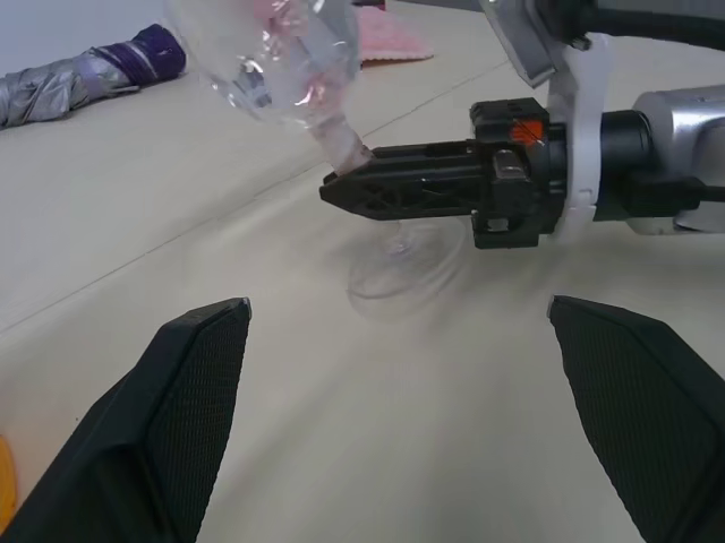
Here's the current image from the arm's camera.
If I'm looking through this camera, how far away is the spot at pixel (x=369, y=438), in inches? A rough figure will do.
7
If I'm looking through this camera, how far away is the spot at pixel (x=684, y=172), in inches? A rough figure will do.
6
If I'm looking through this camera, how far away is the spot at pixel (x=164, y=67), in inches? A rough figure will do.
20
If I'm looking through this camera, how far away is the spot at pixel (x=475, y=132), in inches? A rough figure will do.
7
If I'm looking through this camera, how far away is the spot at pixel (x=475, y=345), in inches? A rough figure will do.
8
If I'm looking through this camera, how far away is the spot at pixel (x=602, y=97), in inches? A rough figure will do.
6
